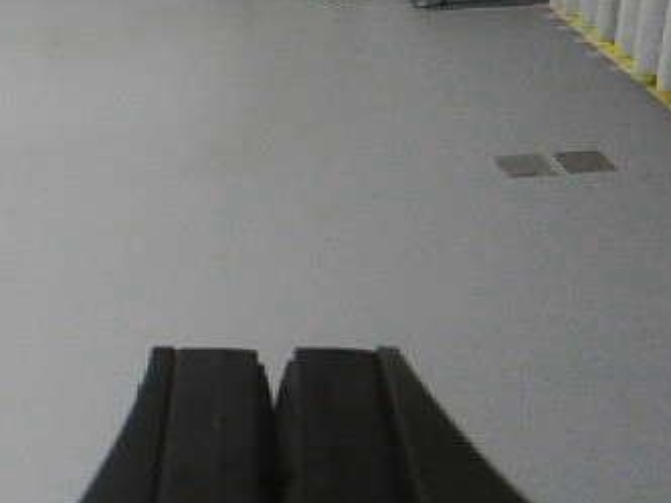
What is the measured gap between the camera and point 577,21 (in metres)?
3.25

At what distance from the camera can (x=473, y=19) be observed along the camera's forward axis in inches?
130.86

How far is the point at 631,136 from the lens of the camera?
245.6 centimetres

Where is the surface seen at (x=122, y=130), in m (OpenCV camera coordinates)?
(-0.555, -0.315, 2.564)

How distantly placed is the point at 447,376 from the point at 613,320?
339mm

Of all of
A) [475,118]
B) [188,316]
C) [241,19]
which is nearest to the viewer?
[188,316]

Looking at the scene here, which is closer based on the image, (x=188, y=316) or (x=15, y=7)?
(x=188, y=316)

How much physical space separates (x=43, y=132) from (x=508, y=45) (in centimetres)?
142.8

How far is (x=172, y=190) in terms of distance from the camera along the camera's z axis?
2.25 meters

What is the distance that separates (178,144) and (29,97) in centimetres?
59.0

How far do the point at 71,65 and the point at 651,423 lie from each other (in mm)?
2111

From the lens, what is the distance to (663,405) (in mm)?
1586

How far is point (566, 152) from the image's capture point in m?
2.39

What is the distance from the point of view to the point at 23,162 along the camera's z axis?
94.49 inches

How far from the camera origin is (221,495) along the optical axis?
0.11 metres

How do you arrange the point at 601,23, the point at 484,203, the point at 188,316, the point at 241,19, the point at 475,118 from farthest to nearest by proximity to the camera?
the point at 241,19 → the point at 601,23 → the point at 475,118 → the point at 484,203 → the point at 188,316

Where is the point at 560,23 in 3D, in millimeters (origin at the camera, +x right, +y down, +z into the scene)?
(731, -743, 3246)

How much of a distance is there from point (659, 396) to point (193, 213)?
102.1 cm

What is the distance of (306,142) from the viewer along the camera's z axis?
2477 millimetres

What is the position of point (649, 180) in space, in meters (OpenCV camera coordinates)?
(0.690, -0.159, 2.250)

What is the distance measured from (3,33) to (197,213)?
1.58 meters

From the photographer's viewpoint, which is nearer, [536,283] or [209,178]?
[536,283]

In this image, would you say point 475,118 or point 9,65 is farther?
point 9,65
